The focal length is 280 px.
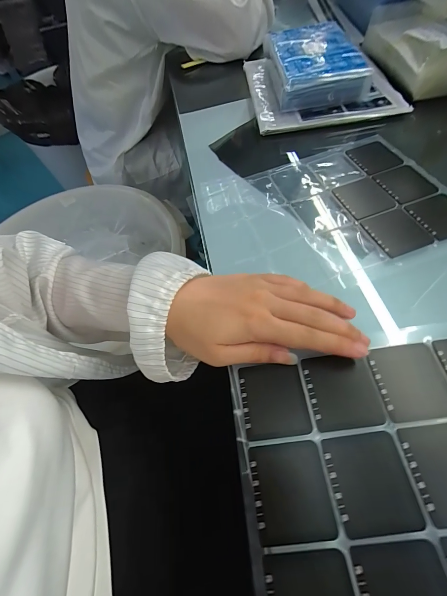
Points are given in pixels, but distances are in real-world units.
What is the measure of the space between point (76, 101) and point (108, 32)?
20.7 cm

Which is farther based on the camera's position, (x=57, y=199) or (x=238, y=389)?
(x=57, y=199)

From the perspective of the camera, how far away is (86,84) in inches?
26.55

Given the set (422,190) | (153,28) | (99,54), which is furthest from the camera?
(99,54)

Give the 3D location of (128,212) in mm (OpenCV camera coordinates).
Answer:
(-251, -226, 734)

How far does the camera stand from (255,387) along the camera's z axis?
226 mm

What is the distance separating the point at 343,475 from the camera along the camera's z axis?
188 mm

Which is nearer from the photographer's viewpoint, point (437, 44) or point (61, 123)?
point (437, 44)

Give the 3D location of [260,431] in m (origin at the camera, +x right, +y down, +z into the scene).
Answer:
(0.028, 0.100, 0.208)

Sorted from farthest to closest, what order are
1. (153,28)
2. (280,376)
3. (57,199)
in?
(57,199) → (153,28) → (280,376)

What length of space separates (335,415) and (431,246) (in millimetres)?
197

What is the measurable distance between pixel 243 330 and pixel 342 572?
0.16 m

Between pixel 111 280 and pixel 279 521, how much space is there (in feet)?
0.78

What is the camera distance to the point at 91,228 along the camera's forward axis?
0.76 m

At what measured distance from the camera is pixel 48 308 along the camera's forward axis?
0.976ft

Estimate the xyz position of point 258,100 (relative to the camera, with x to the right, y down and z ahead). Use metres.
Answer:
(0.056, -0.319, 0.450)

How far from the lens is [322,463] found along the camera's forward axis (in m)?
0.19

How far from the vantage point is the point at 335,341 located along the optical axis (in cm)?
21.3

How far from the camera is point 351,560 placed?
0.17 metres

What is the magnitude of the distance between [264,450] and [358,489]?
6.4 centimetres

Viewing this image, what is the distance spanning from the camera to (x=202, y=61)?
0.56 meters

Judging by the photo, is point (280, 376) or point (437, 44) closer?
point (280, 376)

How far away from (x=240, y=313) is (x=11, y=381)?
18.7 cm
